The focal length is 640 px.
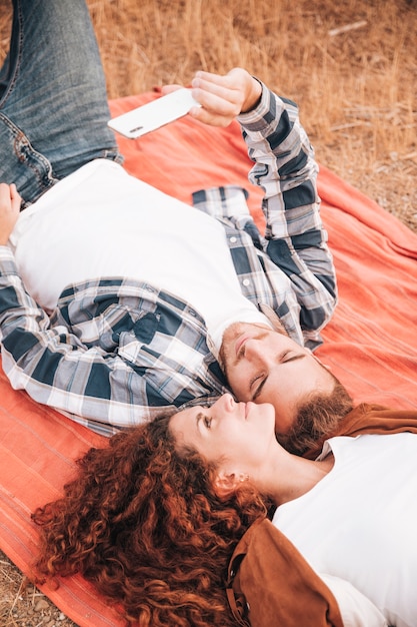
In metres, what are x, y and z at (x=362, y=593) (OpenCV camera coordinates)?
(0.44, 0.79, 1.81)

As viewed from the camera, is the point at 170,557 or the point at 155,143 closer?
the point at 170,557

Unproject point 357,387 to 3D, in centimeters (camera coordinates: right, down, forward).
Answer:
(65, 32, 279)

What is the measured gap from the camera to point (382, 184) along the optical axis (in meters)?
3.88

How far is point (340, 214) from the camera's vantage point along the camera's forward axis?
3449mm

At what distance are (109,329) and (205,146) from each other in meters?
1.67

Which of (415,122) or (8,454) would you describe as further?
(415,122)

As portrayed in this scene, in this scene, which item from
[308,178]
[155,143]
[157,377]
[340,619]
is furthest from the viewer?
[155,143]

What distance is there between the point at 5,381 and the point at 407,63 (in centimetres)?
395

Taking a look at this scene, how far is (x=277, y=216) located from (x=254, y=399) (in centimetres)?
95

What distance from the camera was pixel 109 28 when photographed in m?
5.12

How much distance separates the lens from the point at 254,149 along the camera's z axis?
2818 millimetres

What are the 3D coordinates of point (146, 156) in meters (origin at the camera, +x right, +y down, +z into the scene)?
(-0.35, -0.89, 3.63)

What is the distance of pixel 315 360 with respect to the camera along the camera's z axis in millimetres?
2367

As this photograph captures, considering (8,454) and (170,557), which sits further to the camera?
(8,454)

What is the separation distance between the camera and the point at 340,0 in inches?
215

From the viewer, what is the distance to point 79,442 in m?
2.42

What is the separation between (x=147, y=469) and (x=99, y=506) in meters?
0.19

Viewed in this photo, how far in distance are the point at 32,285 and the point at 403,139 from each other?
8.80ft

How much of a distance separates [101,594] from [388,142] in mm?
3272

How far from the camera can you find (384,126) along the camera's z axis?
4.25 meters

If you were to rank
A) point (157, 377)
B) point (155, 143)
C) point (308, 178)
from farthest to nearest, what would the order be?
point (155, 143)
point (308, 178)
point (157, 377)

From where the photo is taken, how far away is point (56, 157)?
9.65 feet
